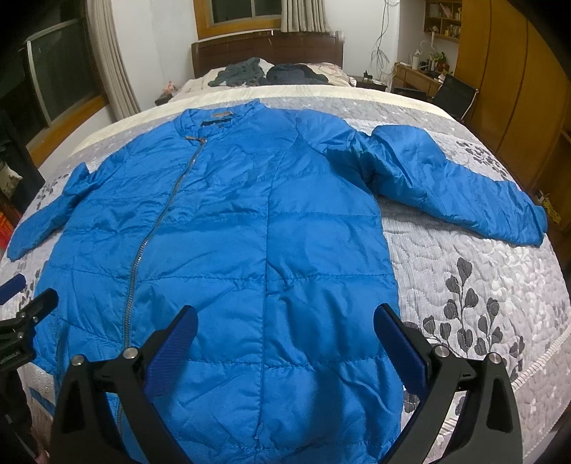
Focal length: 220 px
Tell me the distance from the camera to the point at x=287, y=98. (Unit: inches) Leave out the unit.
Answer:
17.8
Who is nearer to the camera, the point at x=312, y=69 or the point at x=310, y=388?
Answer:
point at x=310, y=388
Tell me how far it is between the point at x=400, y=342 and the point at x=347, y=419. (Unit: inches) Leave out the unit.
Answer:
2.9
Judge whether the point at x=197, y=128 lies more than 9 inches away from the camera. (Y/N)
Answer:
Y.
Which sits further from the lens, the point at x=400, y=342 or the point at x=347, y=419?
Answer:
point at x=347, y=419
From the viewpoint of this shot, is the point at x=456, y=140 under 6 inches away? (Y/N)
Answer:
N.
Now find how far the point at x=197, y=128 is from the point at x=287, y=98. (Unit: inches) Leave out the unit.
Answer:
9.6
